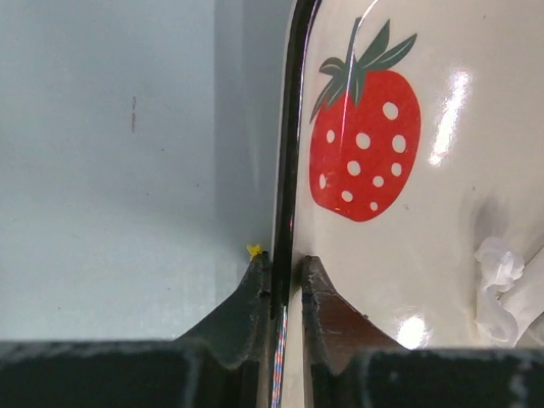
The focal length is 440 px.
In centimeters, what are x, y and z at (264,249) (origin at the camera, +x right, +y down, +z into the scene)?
(-0.2, 1.5, 14.9)

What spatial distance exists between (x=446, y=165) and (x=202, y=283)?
0.311 ft

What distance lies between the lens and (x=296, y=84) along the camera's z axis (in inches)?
4.97

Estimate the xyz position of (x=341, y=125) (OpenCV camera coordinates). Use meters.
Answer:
(0.022, -0.024, 0.136)

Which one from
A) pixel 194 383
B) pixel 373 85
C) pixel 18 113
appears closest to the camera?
pixel 194 383

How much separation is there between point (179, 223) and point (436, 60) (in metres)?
0.095

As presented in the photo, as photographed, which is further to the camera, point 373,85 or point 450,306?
point 450,306

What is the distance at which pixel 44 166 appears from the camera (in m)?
0.119

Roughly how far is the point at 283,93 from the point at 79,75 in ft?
0.175

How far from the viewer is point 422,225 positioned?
162 millimetres

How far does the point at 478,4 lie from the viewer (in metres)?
0.131

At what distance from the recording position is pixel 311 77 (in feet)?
0.415

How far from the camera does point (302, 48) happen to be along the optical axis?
0.402ft

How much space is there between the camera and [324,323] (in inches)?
3.45

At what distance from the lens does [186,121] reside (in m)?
0.124

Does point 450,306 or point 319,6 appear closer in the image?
point 319,6

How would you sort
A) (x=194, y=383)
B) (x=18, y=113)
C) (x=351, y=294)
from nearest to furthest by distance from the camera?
(x=194, y=383) → (x=18, y=113) → (x=351, y=294)

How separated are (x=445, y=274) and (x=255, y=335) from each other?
0.391ft

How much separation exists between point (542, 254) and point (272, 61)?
0.149 m

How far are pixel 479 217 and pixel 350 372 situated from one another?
151 mm

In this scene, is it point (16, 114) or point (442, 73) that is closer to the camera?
point (16, 114)

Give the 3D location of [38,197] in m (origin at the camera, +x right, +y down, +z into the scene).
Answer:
(-0.063, -0.002, 0.121)

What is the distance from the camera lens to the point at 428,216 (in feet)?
0.530
